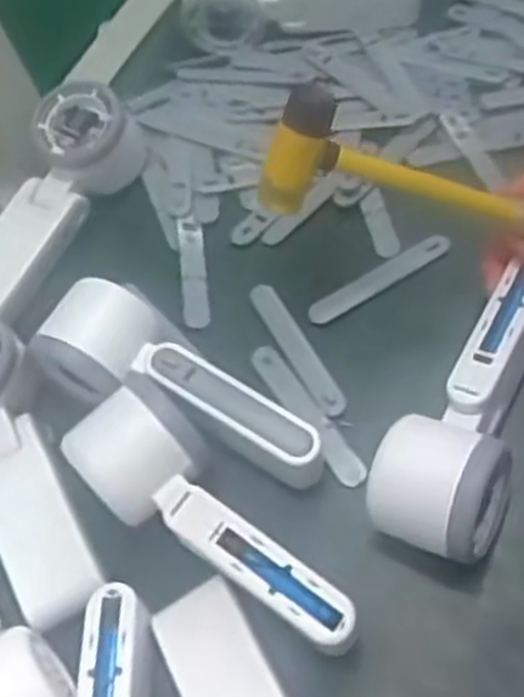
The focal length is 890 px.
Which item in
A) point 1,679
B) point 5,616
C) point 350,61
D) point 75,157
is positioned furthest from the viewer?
point 350,61

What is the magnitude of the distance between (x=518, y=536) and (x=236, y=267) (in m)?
0.222

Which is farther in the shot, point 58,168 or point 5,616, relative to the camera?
point 58,168

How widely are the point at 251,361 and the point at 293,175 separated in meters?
0.124

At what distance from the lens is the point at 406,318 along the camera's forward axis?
53.4 centimetres

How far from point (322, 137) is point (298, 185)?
0.027 m

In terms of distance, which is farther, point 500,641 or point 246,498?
point 246,498

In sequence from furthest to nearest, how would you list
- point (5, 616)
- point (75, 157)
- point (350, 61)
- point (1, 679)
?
point (350, 61), point (75, 157), point (5, 616), point (1, 679)

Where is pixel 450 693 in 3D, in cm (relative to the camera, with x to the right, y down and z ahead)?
(8.7, 15.7, 41.7)

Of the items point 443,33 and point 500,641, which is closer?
point 500,641

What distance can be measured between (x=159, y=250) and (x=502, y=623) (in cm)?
28.8

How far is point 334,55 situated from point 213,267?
0.595 feet

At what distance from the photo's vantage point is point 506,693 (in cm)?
41.3

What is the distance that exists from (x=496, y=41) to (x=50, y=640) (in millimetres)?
462

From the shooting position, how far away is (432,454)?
420mm

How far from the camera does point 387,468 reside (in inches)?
16.73

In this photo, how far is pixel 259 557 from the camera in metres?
0.413

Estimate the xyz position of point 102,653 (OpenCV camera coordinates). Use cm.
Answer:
(-6.8, 13.1, 40.5)

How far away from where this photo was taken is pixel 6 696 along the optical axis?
0.400 meters

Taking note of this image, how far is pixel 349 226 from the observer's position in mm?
540

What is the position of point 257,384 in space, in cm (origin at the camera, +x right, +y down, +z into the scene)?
(-0.2, 1.9, 49.5)

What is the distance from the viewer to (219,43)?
2.008ft

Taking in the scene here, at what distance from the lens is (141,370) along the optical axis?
471 millimetres
